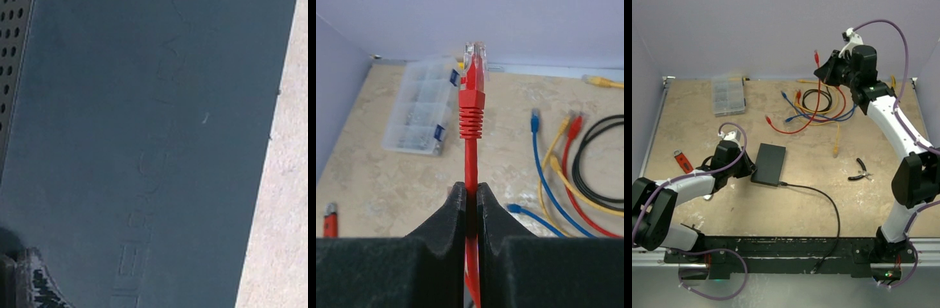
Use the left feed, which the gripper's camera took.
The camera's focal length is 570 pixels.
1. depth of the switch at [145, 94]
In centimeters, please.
16.6 cm, roughly.
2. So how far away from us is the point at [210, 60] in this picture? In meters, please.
0.181 m from the camera.
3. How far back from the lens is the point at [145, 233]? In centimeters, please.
It's 17.2 cm away.
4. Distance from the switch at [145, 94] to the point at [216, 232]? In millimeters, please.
About 54 mm, straight-line.
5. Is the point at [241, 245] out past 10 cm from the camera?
Yes.
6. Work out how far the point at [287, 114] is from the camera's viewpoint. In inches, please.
Around 10.0 in.
